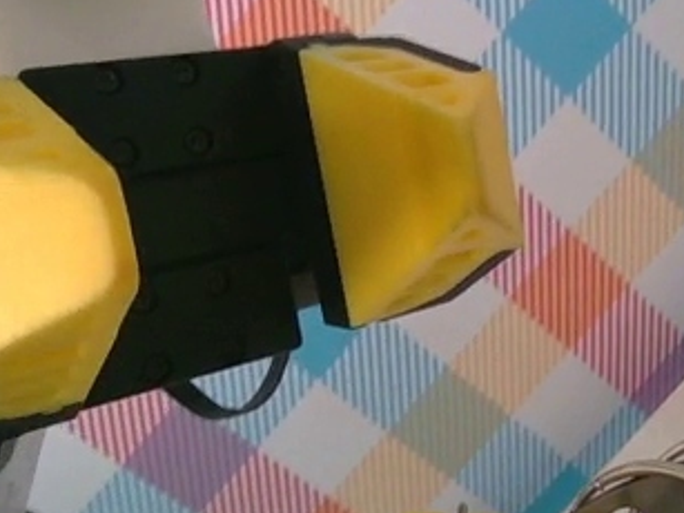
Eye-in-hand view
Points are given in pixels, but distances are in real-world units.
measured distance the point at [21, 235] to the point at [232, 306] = 0.084 metres
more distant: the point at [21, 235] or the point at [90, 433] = the point at [90, 433]
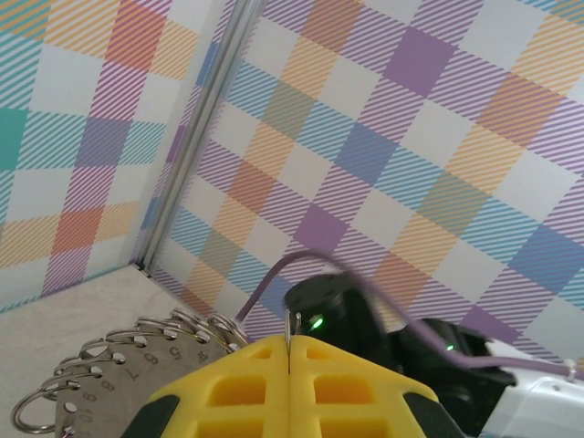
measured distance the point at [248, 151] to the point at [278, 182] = 0.093 metres
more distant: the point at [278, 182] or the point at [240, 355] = the point at [278, 182]
